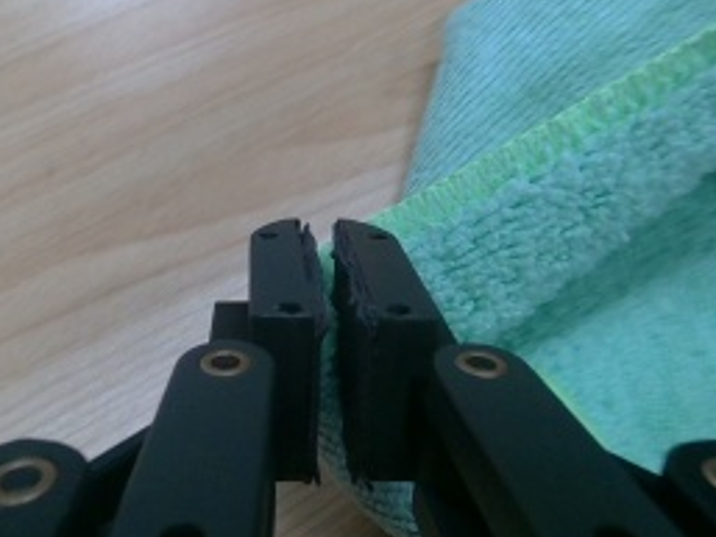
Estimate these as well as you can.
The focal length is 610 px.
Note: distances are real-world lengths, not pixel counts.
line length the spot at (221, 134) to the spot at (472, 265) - 3.0 inches
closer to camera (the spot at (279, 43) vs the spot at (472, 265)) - the spot at (472, 265)
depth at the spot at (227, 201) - 5.9 inches
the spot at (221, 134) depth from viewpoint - 6.2 inches
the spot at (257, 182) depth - 6.0 inches
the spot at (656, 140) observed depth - 5.6 inches
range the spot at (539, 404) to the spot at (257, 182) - 4.0 inches
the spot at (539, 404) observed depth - 2.8 inches
